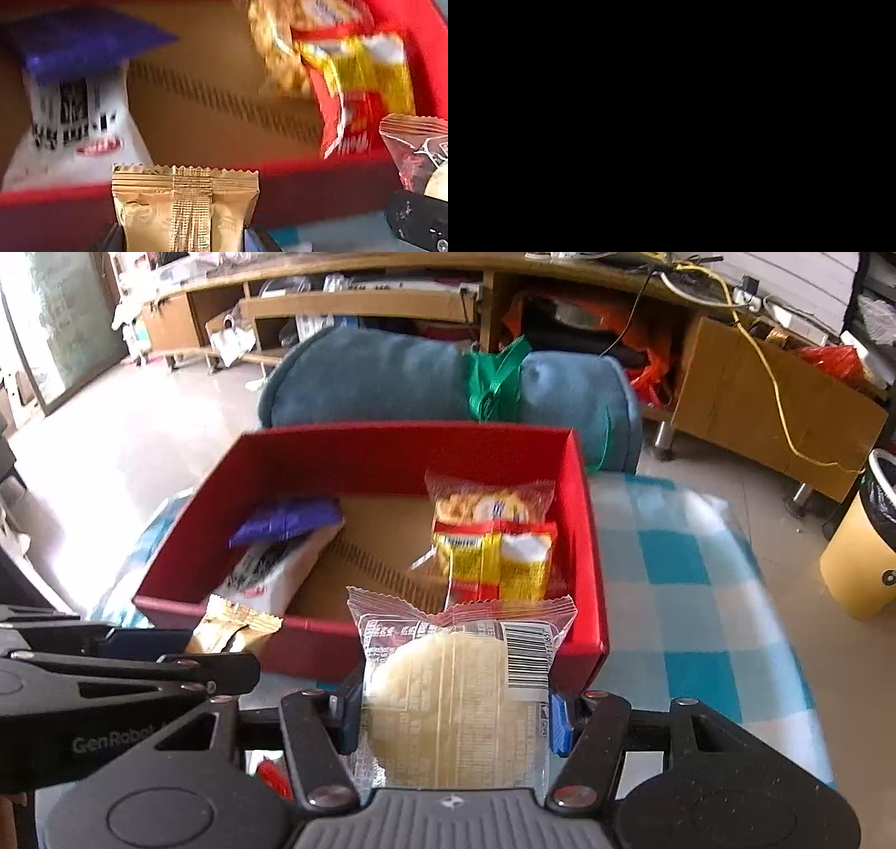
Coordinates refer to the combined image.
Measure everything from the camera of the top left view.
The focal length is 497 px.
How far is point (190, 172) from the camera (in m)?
0.160
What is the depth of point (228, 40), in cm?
32.0
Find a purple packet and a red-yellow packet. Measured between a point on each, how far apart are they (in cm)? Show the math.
Purple packet: at (82, 40), depth ≈ 24.4 cm
Red-yellow packet: at (361, 86), depth ≈ 25.1 cm
Gap across the image ≈ 14.6 cm
Depth gap = 25.1 - 24.4 = 0.7 cm
Total distance = sqrt(gap across the image^2 + depth gap^2) = sqrt(14.6^2 + 0.7^2) = 14.6 cm
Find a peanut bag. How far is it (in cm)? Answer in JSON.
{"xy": [294, 27], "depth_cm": 27.2}
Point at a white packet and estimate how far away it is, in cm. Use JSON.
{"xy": [75, 133], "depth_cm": 23.3}
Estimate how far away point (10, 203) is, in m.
0.172
